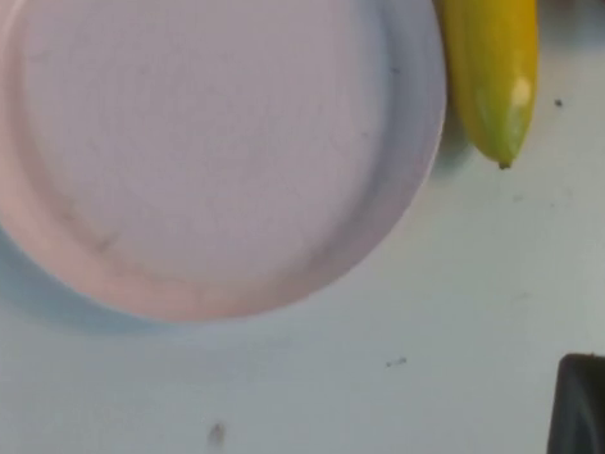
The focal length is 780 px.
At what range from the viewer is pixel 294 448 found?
0.303 metres

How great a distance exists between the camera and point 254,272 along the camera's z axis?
1.015ft

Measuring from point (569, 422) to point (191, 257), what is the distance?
8.84 inches

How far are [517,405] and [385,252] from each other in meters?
0.084

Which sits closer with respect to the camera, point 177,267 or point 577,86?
point 177,267

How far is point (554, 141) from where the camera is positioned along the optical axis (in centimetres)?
33.7

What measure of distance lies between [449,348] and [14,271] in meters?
0.173

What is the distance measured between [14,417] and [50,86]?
127mm

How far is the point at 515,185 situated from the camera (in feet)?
1.088

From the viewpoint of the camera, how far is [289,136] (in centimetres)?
31.9

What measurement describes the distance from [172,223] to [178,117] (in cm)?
4.3

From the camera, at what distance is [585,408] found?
9.1 cm

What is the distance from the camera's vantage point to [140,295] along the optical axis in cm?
29.3

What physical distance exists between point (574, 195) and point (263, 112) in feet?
0.454

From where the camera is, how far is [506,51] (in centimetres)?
29.4

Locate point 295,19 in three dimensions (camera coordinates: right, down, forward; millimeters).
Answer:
(-3, -86, 326)

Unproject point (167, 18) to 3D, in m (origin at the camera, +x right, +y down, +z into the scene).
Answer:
(-0.054, -0.084, 0.320)

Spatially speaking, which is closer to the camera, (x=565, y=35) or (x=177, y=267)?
(x=177, y=267)

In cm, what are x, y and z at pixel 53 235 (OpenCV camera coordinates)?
(-9.3, 0.3, 29.5)

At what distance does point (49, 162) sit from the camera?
304 mm
